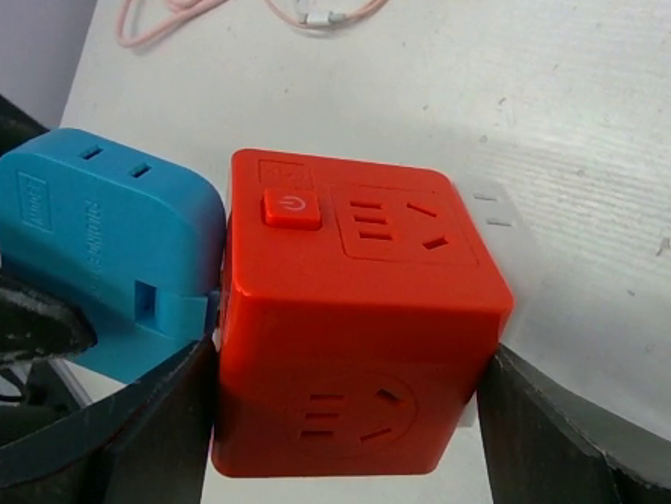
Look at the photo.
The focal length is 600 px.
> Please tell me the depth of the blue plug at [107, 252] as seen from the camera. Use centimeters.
14.3
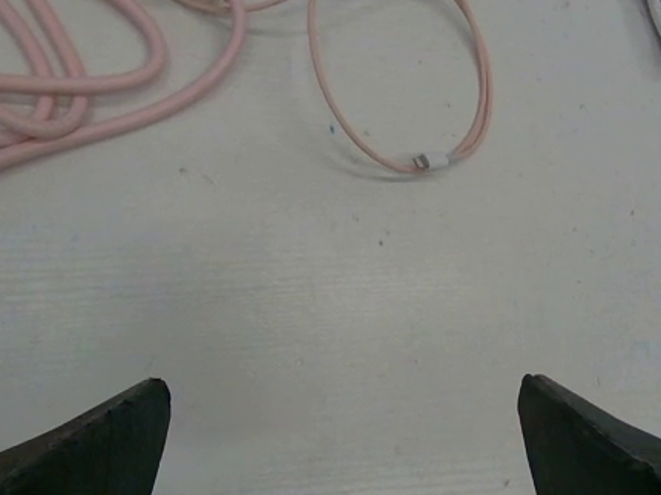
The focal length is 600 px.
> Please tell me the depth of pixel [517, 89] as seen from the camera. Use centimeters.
34.4
